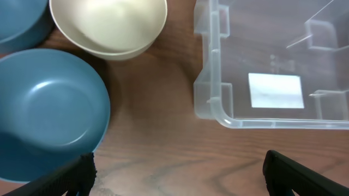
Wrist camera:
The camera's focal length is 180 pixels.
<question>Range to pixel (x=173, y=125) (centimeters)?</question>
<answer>31.5 centimeters</answer>
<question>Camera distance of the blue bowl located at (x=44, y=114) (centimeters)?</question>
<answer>27.1 centimeters</answer>
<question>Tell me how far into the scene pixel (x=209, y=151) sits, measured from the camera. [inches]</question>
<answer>12.6 inches</answer>
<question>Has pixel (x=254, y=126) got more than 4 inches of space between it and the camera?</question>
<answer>Yes</answer>
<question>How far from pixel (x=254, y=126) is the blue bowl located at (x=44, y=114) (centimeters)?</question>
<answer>30.1 centimeters</answer>
